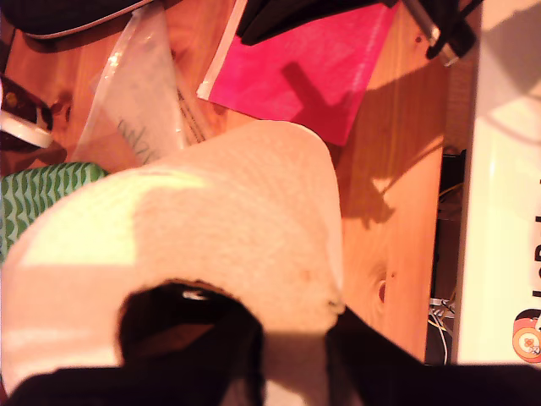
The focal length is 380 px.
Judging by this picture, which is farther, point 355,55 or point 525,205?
point 355,55

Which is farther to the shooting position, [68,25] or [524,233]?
[68,25]

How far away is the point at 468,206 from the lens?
14.66 inches

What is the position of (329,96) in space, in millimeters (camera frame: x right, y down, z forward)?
(56, -118, 406)

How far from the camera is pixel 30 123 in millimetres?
406

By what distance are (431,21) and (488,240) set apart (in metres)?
0.260

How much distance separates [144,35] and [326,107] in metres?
0.225

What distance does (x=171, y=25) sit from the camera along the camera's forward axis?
438 millimetres

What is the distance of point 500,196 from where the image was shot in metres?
0.369

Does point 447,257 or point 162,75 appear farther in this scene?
point 162,75

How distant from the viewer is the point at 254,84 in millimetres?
417

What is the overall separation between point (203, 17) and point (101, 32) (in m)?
0.123

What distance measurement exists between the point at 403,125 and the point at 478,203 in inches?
4.14

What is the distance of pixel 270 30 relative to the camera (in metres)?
0.221

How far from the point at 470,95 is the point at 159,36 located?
342mm

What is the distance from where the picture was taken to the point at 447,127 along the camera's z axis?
1.275ft

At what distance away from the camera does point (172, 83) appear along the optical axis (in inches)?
16.92

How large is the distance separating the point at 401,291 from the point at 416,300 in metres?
0.016

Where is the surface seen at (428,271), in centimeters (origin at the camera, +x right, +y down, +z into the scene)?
(15.0, 6.3, 37.7)

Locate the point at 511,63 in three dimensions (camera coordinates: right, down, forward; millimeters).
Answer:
(234, -143, 381)

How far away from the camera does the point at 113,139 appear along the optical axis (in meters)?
0.432
